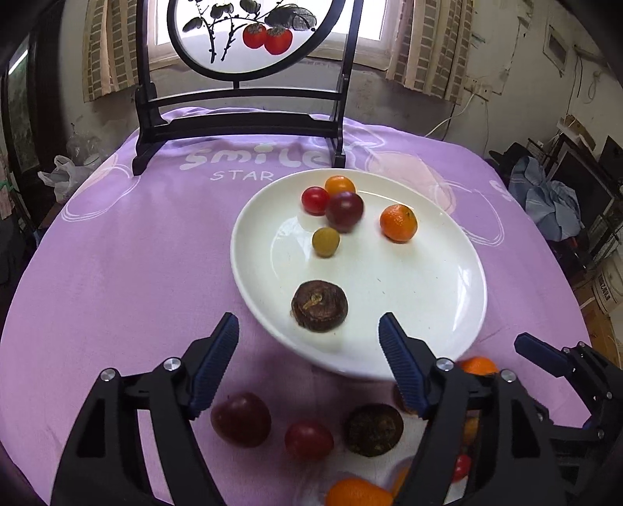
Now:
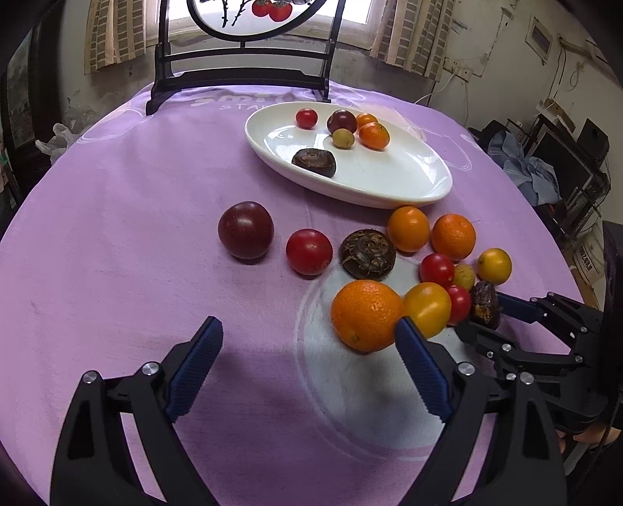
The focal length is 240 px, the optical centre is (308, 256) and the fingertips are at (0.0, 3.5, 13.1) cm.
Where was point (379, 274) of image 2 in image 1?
[380, 455]
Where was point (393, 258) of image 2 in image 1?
[399, 436]
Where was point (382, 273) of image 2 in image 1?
[384, 452]
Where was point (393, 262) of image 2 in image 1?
[397, 441]
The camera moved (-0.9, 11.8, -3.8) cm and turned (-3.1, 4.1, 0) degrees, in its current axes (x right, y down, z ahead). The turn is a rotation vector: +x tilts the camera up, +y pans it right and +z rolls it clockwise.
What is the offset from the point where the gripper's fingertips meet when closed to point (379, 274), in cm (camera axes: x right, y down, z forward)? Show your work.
Match in image 1: (380, 455)
Lens distortion: too large to triangulate
Depth ≈ 16.7 cm
Right of the camera ≈ 5.1 cm
Down from the camera ≈ 1.3 cm
Offset = (right, down, depth) − fingertips = (5.1, 1.3, 16.7) − (0.0, 3.5, 13.1) = (5.1, -2.2, 3.6) cm
Is that point where the fingertips would close? no
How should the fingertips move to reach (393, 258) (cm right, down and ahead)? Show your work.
Match in image 1: (399, 436)
Lens distortion: too large to triangulate
Depth ≈ 17.3 cm
Right of the camera ≈ 6.5 cm
Down from the camera ≈ 0.2 cm
Offset = (right, down, depth) − fingertips = (6.5, 0.2, 17.3) − (0.0, 3.5, 13.1) = (6.5, -3.3, 4.2) cm
Is that point where the fingertips would close? no
